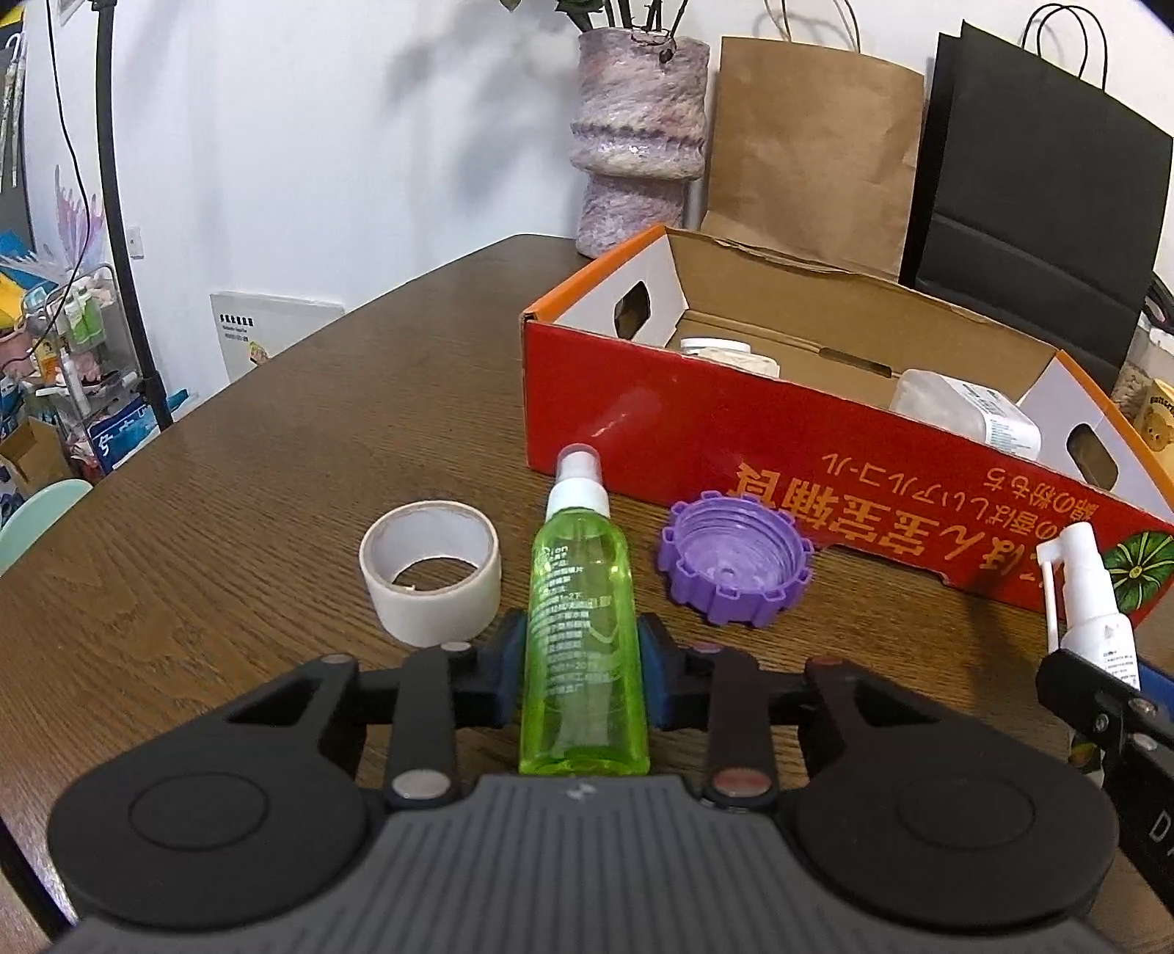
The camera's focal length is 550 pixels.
estimated depth of the white tape roll at (431, 569) (inches): 7.5
depth reading for the green spray bottle at (584, 588) (inches): 5.7
the purple lid at (736, 556) width (real) (inches): 2.1
the wooden table at (257, 456) compared to the purple lid at (736, 556), nearer: purple lid
